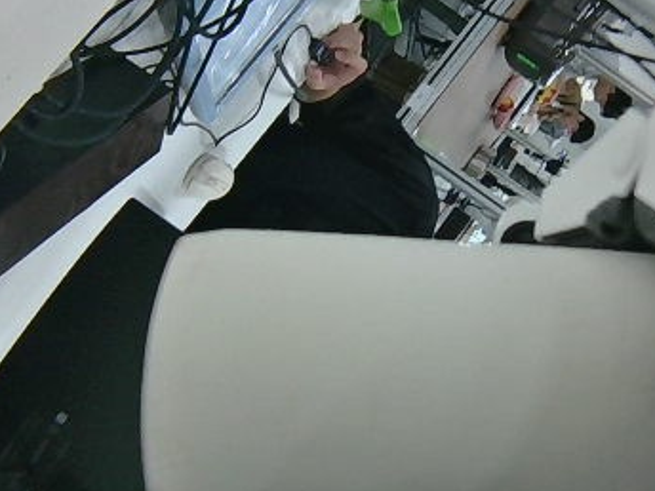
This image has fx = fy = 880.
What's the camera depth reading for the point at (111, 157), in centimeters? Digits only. 76.1
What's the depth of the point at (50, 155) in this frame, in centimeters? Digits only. 69.3
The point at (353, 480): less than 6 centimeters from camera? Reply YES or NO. NO
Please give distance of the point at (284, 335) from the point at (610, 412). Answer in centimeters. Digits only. 4.2
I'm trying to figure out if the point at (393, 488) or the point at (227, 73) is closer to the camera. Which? point at (393, 488)
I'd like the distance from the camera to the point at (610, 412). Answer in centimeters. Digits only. 10.5
